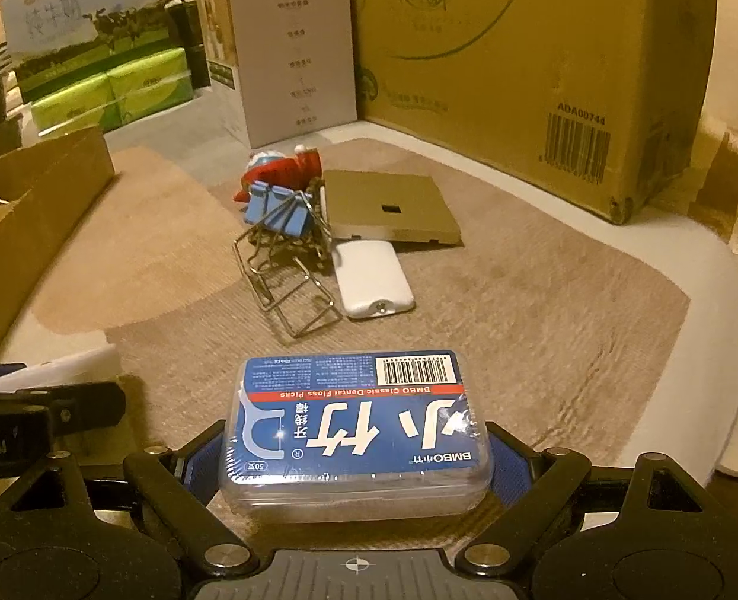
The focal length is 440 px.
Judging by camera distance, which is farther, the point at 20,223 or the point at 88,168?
the point at 88,168

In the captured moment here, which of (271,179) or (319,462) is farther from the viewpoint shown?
(271,179)

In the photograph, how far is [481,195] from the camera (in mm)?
342

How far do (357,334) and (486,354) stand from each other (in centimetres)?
6.9

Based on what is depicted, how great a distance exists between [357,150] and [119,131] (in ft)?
1.391

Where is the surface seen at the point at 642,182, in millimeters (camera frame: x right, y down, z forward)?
(223, -98, 302)

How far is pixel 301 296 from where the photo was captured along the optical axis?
26.1 centimetres

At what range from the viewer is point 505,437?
114 mm

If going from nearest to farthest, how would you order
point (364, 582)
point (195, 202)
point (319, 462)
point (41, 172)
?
point (364, 582)
point (319, 462)
point (195, 202)
point (41, 172)

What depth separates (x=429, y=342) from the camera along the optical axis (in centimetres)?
22.8

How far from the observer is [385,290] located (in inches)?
9.74

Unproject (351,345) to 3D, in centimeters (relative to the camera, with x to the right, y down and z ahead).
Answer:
(-0.9, 2.4, 23.0)

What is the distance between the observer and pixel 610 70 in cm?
24.6

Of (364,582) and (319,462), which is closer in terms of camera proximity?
(364,582)

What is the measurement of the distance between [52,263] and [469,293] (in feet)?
1.093

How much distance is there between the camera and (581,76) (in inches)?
10.52

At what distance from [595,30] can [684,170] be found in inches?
10.18

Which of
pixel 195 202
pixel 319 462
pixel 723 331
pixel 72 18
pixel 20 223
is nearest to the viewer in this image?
pixel 319 462

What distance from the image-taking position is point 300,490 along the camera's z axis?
10.7cm

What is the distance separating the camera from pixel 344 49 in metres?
0.430

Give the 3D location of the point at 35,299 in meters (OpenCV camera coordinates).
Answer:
(-0.257, -0.004, 0.272)

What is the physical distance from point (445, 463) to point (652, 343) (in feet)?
0.582

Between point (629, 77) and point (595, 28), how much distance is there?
0.138 feet
